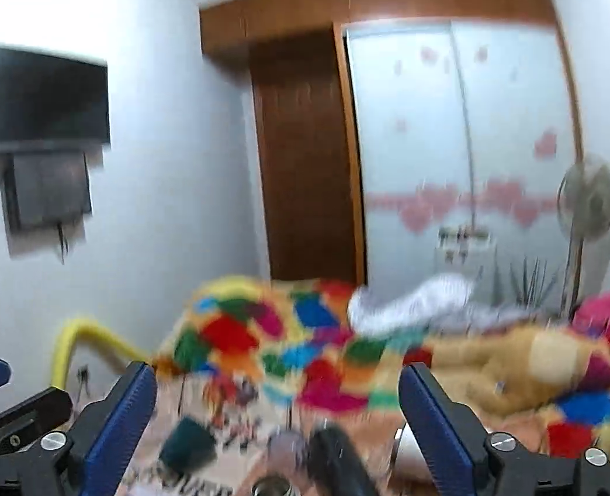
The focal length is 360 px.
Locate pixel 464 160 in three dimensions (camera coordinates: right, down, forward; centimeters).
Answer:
(98.3, -54.5, 202.9)

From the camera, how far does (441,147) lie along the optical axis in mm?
2061

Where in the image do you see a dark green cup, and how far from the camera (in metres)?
(187,447), 0.470 metres

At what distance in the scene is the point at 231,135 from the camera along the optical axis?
280.7 cm

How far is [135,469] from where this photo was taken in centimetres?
47.3

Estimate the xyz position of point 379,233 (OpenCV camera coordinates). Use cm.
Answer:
(47.9, -9.8, 229.2)

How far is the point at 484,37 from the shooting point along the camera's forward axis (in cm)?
180.0

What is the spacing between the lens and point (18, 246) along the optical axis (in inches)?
41.87

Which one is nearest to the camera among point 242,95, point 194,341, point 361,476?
point 361,476

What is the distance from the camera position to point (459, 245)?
1841 mm

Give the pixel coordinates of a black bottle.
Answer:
[348, 484]

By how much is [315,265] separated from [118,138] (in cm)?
197.6

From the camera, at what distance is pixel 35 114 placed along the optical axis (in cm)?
105.6

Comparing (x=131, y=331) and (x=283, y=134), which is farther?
(x=283, y=134)

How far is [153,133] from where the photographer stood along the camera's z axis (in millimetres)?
1877

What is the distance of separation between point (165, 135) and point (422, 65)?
1.646 meters

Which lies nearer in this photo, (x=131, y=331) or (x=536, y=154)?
(x=131, y=331)

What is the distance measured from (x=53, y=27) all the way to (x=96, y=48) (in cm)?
29.3

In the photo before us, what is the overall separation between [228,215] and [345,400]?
2164 mm
